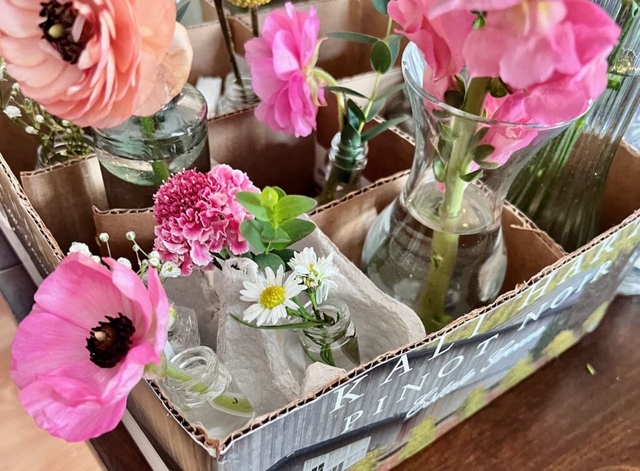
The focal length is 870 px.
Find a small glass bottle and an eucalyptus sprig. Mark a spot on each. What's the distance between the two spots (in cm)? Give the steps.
Small glass bottle: pixel (157, 141), depth ≈ 48.9 cm
Eucalyptus sprig: pixel (274, 225), depth ≈ 40.8 cm
Offset across the image ≈ 8.5 cm
Depth offset = 48.9 − 40.8 = 8.1 cm
Straight-line distance = √(offset across the image² + depth offset²) = √(8.5² + 8.1²) = 11.7 cm
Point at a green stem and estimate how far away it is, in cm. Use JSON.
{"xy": [451, 213], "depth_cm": 47.1}
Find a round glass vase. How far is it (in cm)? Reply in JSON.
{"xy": [449, 207], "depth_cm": 46.7}
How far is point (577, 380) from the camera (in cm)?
56.8
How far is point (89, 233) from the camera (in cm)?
55.0
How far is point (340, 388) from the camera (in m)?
0.40
